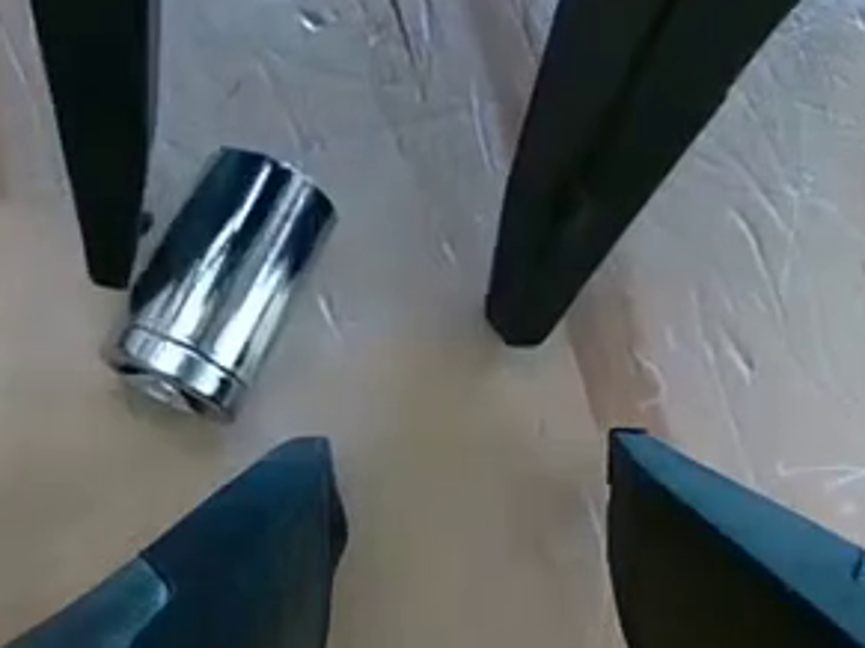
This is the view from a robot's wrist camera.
Does the socket fit in 2 inches of space side to side? yes
What depth would a depth sensor at the camera report for the socket in inches? A rough figure will do. 4
